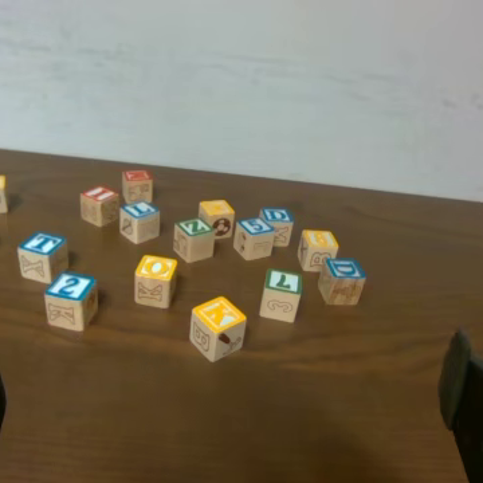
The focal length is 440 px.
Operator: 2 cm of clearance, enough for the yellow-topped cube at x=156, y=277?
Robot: No.
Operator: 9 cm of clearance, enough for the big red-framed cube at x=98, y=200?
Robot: Yes.
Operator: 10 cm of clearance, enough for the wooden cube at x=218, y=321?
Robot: Yes.
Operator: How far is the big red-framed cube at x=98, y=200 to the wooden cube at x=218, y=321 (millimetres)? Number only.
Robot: 209
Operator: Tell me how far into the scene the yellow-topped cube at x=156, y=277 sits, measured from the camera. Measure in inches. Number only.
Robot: 13.7
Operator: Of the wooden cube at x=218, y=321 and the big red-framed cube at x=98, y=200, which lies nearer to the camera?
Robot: wooden cube
